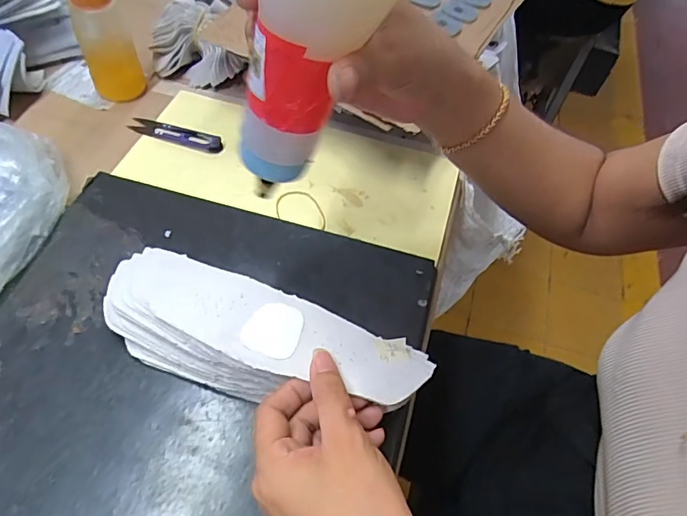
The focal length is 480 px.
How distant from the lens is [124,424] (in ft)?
1.016

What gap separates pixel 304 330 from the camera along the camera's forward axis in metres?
0.305

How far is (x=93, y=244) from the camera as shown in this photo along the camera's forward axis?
383 millimetres

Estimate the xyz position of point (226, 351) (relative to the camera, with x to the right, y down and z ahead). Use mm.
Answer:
(-71, 56, 291)

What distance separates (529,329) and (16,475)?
1.226 m

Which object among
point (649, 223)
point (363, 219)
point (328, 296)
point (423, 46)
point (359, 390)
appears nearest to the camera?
point (423, 46)

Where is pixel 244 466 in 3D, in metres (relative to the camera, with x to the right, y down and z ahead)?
(-0.062, 0.130, 0.301)

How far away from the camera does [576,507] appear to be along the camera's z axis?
13.82 inches

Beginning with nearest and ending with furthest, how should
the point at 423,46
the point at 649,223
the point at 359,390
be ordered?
the point at 423,46 < the point at 359,390 < the point at 649,223

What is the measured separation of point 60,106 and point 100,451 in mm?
372

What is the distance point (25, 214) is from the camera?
36.6 centimetres

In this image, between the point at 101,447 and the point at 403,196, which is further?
the point at 403,196

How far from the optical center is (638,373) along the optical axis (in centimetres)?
26.8

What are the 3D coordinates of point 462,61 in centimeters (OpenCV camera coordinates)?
(7.0, -11.5, 28.4)

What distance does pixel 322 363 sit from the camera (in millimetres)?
278

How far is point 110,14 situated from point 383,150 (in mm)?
287

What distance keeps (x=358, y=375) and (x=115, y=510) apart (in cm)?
16.2

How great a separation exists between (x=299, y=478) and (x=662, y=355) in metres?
0.200

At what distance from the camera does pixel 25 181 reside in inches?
15.17

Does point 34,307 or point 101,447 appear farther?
point 34,307

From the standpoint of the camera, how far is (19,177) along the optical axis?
15.16 inches

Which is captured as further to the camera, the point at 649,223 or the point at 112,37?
the point at 112,37

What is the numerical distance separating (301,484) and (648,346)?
20.4 centimetres
